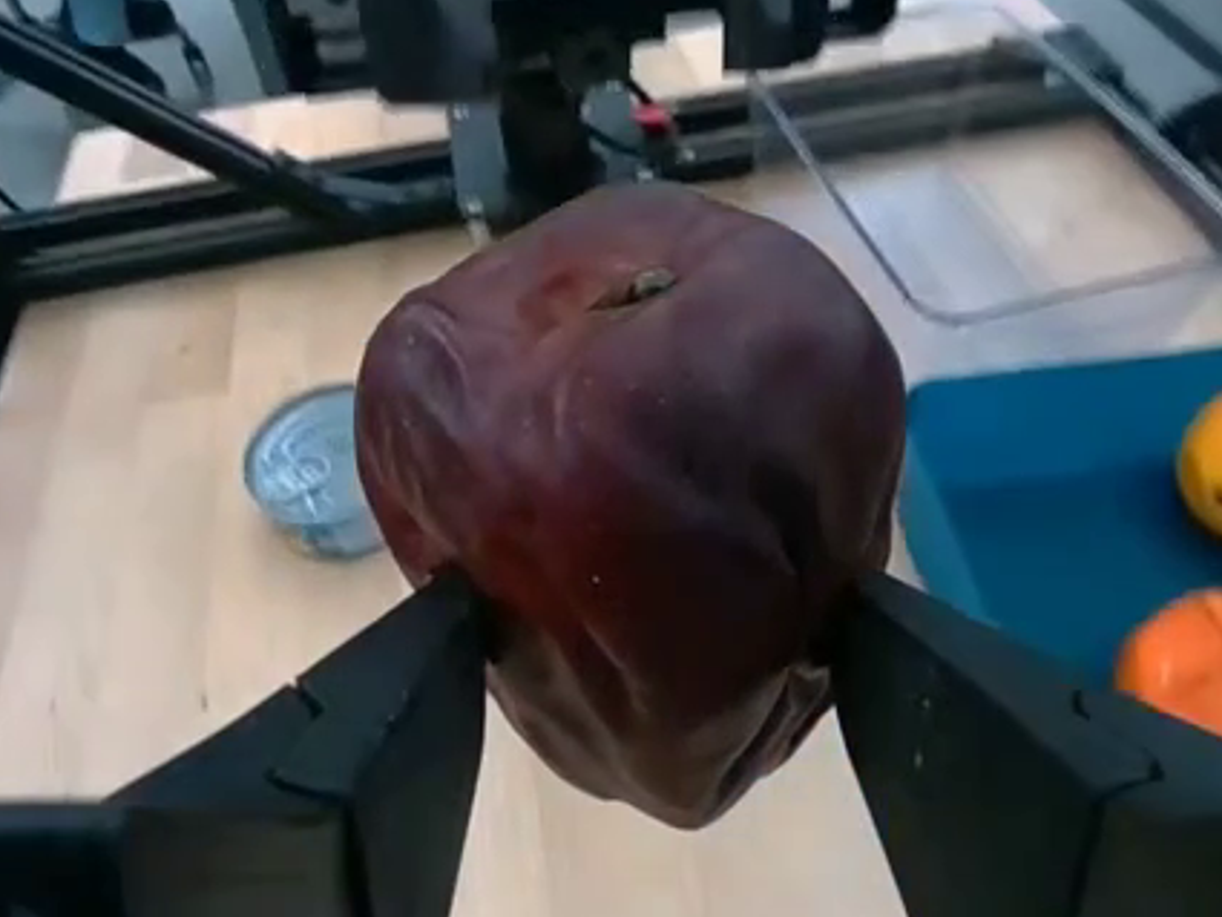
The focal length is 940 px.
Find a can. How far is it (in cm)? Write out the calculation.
Pixel: (300, 452)
Edges: (292, 401), (321, 557)
Size in pixels = √((321 - 292)² + (557 - 401)²) = 159 px
Physical size ≈ 8.1 cm
Distance from the camera = focal length × physical size / size in pixels = 940 × 8.1 / 159 = 47.9 cm
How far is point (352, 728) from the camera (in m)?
0.067
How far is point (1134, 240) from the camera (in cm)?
54.7
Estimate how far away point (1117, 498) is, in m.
0.433
